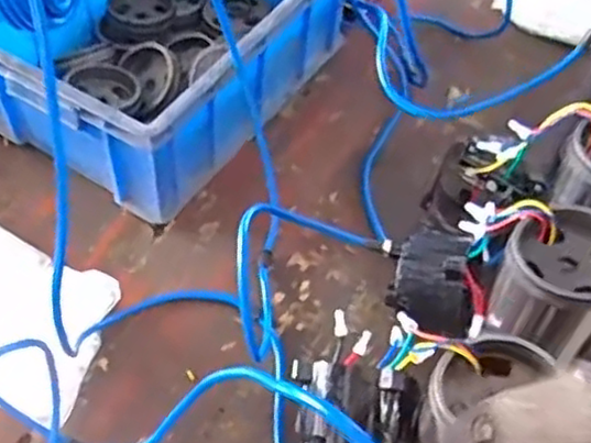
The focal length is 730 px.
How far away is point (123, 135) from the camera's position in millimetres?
718

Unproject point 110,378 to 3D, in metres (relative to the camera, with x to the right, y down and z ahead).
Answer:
(-0.184, 0.156, 0.696)

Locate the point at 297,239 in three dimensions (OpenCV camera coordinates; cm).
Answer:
(0.1, 2.1, 81.0)

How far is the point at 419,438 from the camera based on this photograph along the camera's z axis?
1.840 feet

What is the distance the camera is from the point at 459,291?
25.68 inches

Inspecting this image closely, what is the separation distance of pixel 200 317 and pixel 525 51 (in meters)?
0.58

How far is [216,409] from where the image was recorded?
0.68 m

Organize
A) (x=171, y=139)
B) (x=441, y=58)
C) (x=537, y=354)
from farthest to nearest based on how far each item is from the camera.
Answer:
(x=441, y=58), (x=171, y=139), (x=537, y=354)

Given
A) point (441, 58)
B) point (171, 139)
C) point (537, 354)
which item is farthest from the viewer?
point (441, 58)

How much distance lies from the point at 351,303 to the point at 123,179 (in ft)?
0.91

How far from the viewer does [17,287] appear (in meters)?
0.73

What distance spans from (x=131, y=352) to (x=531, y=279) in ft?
1.24

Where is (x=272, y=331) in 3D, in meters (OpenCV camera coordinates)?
(-0.024, 0.112, 0.735)

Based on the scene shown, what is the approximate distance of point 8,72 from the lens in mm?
763

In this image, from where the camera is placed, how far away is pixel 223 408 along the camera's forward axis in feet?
2.21

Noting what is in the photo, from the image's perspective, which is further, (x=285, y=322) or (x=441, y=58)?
(x=441, y=58)

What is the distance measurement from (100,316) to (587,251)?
43.9 centimetres

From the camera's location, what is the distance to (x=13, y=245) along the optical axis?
0.77 m

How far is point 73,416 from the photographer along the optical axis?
0.67 meters

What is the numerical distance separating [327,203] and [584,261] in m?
0.32

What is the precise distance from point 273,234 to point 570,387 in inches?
19.83

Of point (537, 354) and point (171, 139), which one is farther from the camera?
point (171, 139)
